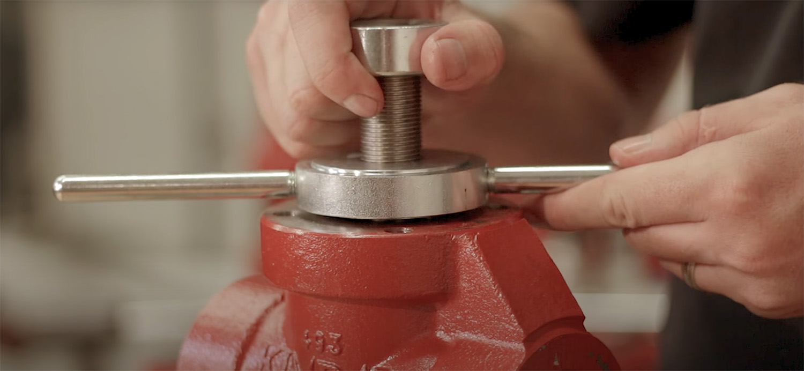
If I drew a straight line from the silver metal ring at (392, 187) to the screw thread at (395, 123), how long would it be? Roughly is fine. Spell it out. Thirty-four millimetres.
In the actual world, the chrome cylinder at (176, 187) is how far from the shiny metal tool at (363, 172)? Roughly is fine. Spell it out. Seventy-nine millimetres.
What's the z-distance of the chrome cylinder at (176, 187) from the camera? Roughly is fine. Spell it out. Four hundred seventy-two millimetres.
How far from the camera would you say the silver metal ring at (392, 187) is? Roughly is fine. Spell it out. Four hundred forty-four millimetres.
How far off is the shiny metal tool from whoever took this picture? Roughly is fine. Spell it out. Four hundred forty-nine millimetres.
